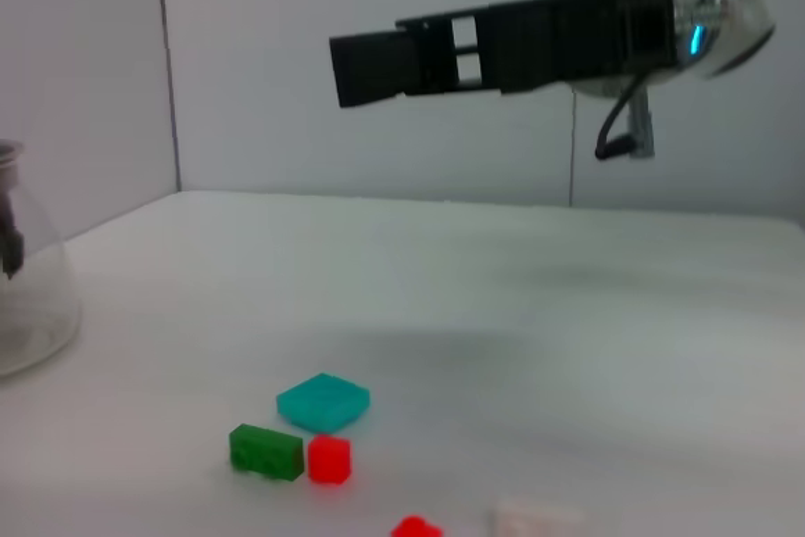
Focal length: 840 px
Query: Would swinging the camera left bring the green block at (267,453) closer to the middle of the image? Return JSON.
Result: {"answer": "yes"}
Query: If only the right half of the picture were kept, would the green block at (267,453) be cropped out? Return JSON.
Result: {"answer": "yes"}
